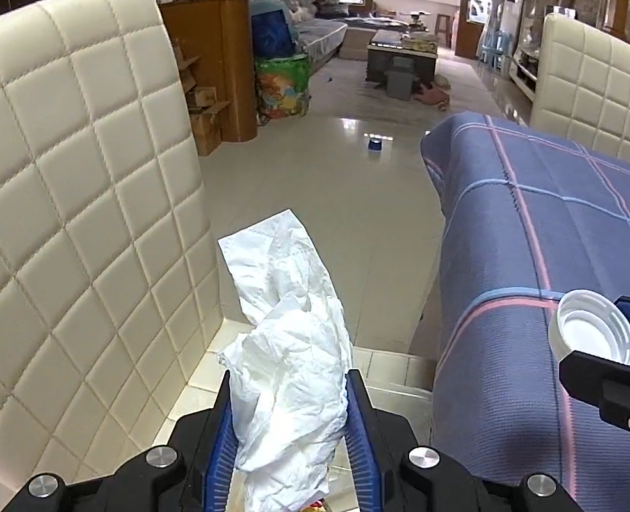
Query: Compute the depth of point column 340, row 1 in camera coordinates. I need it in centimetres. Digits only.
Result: 493.8
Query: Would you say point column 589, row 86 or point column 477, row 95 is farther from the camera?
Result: point column 477, row 95
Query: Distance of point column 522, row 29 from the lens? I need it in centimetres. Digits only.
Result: 398.4
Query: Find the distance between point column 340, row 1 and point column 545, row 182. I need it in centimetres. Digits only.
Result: 585.8
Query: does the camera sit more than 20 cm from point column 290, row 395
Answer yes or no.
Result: no
